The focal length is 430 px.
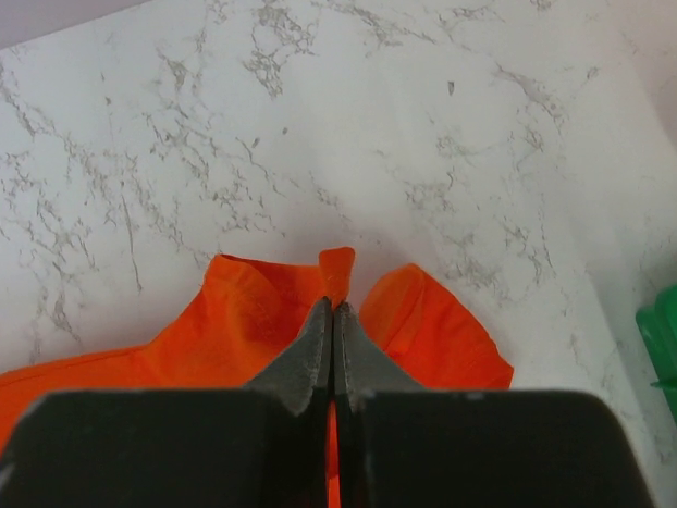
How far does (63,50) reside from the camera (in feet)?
1.31

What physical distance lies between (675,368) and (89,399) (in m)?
0.34

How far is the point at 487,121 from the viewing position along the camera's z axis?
34.0 centimetres

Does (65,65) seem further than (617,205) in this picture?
Yes

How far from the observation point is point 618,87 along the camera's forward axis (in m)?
0.33

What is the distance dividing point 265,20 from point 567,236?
316 millimetres

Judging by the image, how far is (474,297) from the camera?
0.32m

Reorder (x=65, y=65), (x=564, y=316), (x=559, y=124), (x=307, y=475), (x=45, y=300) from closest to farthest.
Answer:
(x=307, y=475), (x=564, y=316), (x=559, y=124), (x=45, y=300), (x=65, y=65)

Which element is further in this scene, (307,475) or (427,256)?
(427,256)

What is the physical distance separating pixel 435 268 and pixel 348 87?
169 millimetres

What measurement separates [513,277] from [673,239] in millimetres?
119

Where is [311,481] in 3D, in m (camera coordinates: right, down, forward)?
(-0.004, 0.033, 0.061)

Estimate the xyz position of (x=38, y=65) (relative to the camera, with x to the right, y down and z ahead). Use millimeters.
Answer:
(-285, -179, 400)

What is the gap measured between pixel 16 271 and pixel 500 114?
42.8cm

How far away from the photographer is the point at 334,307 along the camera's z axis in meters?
0.14

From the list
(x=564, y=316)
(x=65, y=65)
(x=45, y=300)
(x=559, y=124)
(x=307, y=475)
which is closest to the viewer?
(x=307, y=475)

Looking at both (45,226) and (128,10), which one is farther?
(128,10)

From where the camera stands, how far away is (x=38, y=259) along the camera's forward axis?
14.34 inches

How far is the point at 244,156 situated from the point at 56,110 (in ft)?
0.62

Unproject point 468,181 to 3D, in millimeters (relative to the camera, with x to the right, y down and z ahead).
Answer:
(102, -57, 333)

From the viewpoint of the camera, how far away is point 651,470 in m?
0.28

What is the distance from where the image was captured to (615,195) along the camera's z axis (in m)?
0.32

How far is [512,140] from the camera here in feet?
1.10
